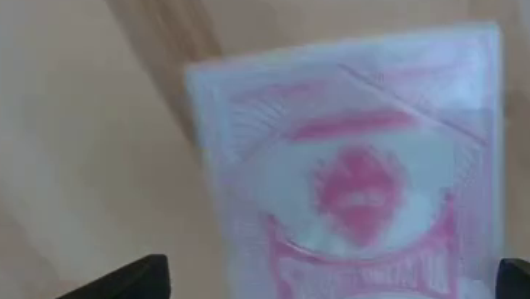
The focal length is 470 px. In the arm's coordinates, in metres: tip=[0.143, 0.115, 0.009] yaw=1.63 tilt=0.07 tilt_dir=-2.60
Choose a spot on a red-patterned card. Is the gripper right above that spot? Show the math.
Red-patterned card: at (352, 215)
Where the gripper would land: (338, 263)
Gap right in the picture ~ 0.003 m
Gap up in the picture ~ 0.012 m
Picture right, in the arm's axes = (cos(yaw), sin(yaw)) = (cos(1.63), sin(1.63)) = (-0.059, 0.998)
Picture up, in the arm's axes = (-sin(yaw), cos(yaw)) = (-0.998, -0.059)
Move = gap right * picture right + gap up * picture up = 0.003 * (-0.059, 0.998) + 0.012 * (-0.998, -0.059) = (-0.012, 0.002) m
New position = tip + move = (0.143, 0.115) + (-0.012, 0.002) = (0.131, 0.117) m
Distance to move = sqrt((-0.012)**2 + 0.002**2) = 0.012 m
Lined up (within 0.02 m)? 0.012 < 0.02, so yes
